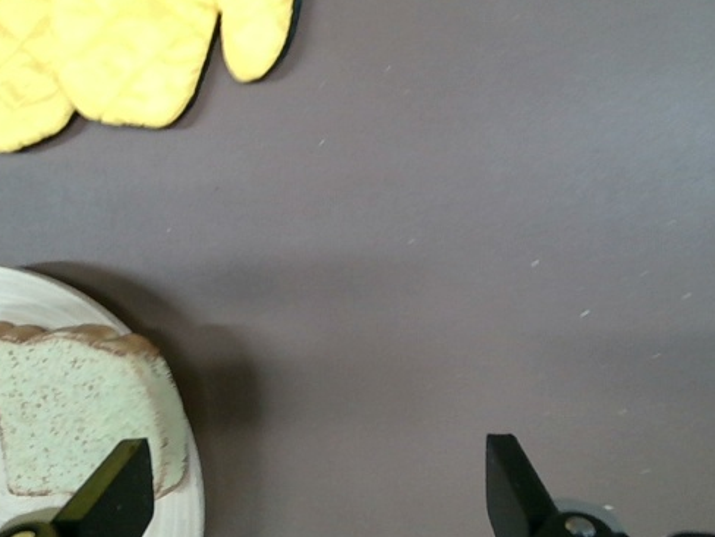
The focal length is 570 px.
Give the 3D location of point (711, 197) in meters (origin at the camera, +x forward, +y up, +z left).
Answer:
(0.327, 0.042, -0.207)

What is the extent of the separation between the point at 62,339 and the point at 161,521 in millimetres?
130

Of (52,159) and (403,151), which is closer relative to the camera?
(403,151)

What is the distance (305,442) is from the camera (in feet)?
1.24

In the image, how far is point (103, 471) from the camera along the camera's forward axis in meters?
0.13

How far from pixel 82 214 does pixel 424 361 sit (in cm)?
25.0

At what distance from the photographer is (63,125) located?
1.208ft

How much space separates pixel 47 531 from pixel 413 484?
0.29m

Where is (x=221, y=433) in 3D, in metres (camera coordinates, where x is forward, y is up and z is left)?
(0.385, -0.110, 0.091)

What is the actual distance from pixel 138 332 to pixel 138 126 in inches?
5.45

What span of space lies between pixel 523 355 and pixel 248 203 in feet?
0.65

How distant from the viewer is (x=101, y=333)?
1.086 feet

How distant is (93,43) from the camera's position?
34.2 centimetres

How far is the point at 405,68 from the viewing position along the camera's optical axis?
1.133 ft

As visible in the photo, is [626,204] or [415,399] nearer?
[626,204]

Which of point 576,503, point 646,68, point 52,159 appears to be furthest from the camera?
point 52,159

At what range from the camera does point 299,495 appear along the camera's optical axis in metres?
0.38

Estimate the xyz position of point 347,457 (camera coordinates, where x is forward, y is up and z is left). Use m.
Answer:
(0.374, -0.122, 0.006)

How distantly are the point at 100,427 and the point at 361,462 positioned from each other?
6.35 inches

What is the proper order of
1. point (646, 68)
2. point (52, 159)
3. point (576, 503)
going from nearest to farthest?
point (646, 68), point (576, 503), point (52, 159)

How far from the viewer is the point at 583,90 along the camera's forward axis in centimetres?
33.2

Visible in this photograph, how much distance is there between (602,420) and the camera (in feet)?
1.14
